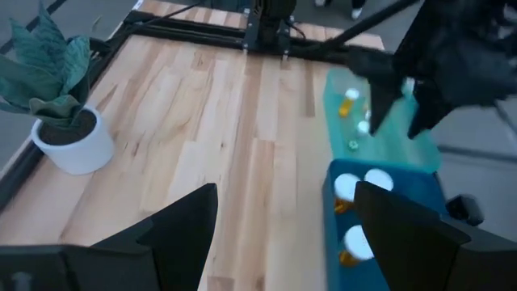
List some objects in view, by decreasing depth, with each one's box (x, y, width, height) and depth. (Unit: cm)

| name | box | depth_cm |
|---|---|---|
| blue plastic bin | [322, 159, 125, 132] | 46.0 |
| white plant pot | [31, 106, 84, 69] | 42.0 |
| green potted plant | [0, 2, 114, 173] | 32.4 |

